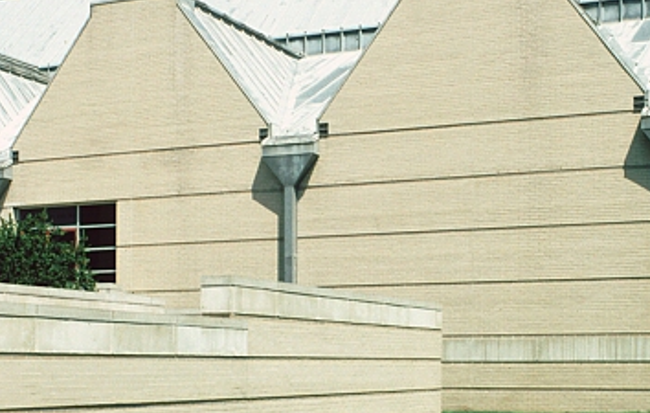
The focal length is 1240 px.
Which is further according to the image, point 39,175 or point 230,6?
point 230,6

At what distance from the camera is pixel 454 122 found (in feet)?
92.2

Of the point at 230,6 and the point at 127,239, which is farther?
the point at 230,6

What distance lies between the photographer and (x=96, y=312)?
50.2 feet

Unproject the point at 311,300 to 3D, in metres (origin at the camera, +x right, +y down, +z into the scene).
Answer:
(-0.23, 1.54, 20.42)

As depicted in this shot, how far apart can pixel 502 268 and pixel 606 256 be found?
7.54 ft

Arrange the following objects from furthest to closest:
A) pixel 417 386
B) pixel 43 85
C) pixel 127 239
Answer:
1. pixel 43 85
2. pixel 127 239
3. pixel 417 386

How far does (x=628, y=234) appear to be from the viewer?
2662 centimetres

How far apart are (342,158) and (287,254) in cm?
258

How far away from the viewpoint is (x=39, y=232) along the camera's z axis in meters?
24.9

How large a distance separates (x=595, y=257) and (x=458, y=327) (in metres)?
3.45

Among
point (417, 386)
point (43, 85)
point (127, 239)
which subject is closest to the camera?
point (417, 386)

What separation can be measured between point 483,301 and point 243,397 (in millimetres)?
10678

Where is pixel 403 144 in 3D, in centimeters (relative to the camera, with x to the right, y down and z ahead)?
(180, -144, 2860)

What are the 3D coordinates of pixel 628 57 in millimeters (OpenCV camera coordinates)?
(6858, -3355, 28068)

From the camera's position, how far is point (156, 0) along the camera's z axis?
3066 centimetres

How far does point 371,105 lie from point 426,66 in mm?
1583

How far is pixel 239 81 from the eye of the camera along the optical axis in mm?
29892

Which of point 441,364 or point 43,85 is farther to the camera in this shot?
point 43,85

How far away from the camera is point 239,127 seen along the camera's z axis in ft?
97.7

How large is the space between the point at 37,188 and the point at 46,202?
47 cm

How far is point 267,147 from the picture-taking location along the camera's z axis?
29.2 m

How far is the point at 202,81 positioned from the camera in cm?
3013
